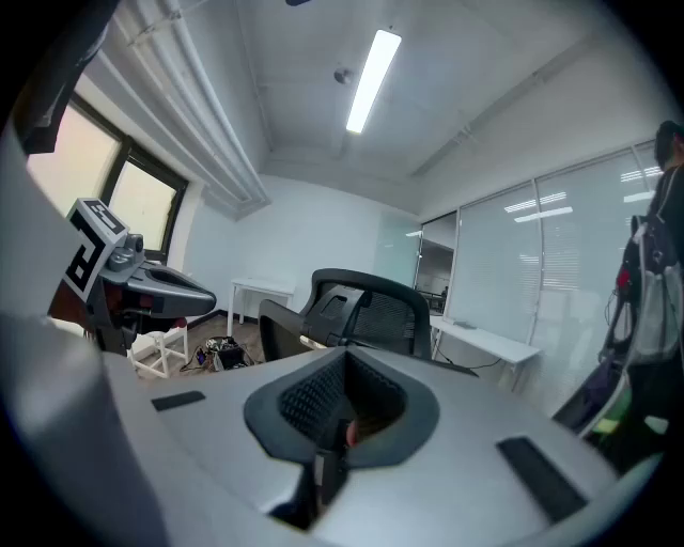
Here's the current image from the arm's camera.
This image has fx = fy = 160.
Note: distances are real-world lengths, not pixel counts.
**Question:** How far is it from the spot at (x=358, y=207) over to the spot at (x=374, y=162)?
**Answer:** 0.97 meters

**Question:** How far is the spot at (x=353, y=229) located from the spot at (x=343, y=256)?
**Answer:** 0.48 meters

**Question:** What's the camera depth reading for the spot at (x=374, y=162)?
**Answer:** 2.58 meters

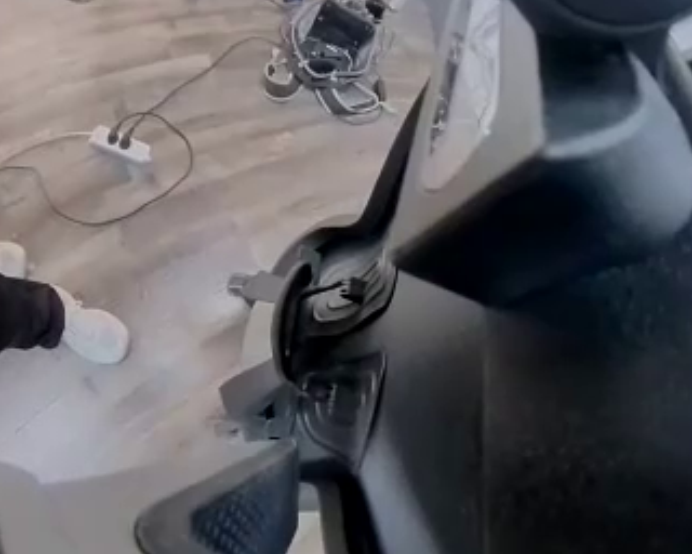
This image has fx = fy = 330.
**Question:** How far is it from the spot at (x=349, y=133) over to the spot at (x=323, y=78)?
**Answer:** 0.24 meters

**Question:** How far is the spot at (x=334, y=135) located from the spot at (x=230, y=323)?
**Answer:** 0.77 meters

**Question:** What's the camera depth reading for the spot at (x=349, y=133)?
**Answer:** 1.26 meters

